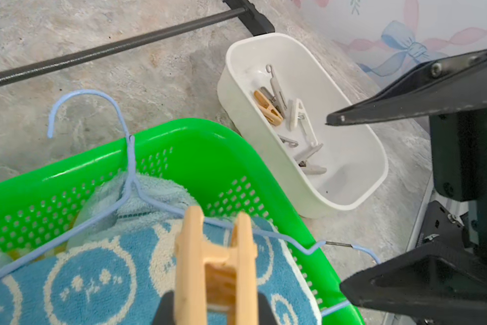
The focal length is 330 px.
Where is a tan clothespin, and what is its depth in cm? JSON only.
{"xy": [216, 273], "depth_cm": 8.7}
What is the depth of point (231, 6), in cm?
59.7
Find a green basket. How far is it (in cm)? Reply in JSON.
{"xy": [189, 151], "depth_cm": 31.4}
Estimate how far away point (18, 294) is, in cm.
18.0
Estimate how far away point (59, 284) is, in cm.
18.7
